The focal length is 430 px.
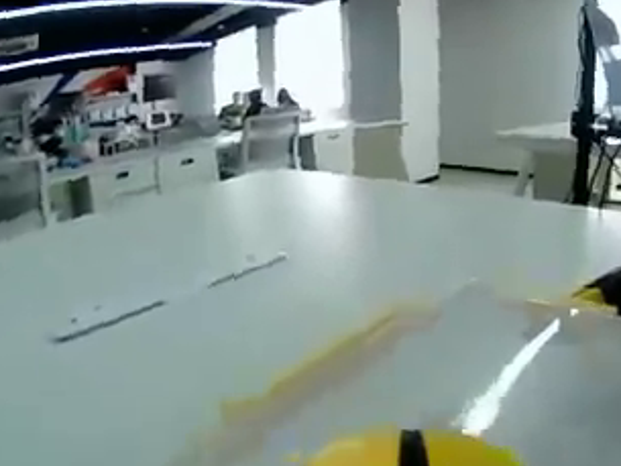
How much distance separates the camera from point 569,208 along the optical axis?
23.46 inches

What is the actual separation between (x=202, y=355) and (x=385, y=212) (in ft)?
1.378

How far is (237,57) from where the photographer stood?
690.5 cm

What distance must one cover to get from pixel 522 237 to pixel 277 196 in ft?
1.674

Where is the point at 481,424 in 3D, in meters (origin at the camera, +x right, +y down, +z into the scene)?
(0.090, 0.107, 0.207)

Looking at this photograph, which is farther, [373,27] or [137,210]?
[373,27]

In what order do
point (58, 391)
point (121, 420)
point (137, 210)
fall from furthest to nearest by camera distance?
point (137, 210)
point (58, 391)
point (121, 420)

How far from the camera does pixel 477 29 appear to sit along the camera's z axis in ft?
16.761

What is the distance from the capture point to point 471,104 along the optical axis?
5470 millimetres

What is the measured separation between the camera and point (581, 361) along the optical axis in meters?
0.236

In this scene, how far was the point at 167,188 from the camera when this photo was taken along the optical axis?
8.058 ft

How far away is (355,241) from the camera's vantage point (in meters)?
0.560

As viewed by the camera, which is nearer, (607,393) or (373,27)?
(607,393)

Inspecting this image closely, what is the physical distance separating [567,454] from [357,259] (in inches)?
13.71

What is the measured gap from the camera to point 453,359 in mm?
273

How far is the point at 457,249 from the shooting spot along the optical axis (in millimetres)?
486

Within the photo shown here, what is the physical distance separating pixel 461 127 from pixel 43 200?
17.498ft

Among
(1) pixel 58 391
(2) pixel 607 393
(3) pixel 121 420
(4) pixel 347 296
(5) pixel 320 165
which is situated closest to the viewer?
(2) pixel 607 393

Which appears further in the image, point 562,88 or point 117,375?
point 562,88

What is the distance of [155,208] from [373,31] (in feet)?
14.466

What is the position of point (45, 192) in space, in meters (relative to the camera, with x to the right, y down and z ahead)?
(-1.363, -0.197, 1.865)

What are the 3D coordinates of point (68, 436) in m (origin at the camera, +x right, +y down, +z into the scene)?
(-0.176, 0.135, 0.238)

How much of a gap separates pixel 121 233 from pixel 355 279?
1.627 ft
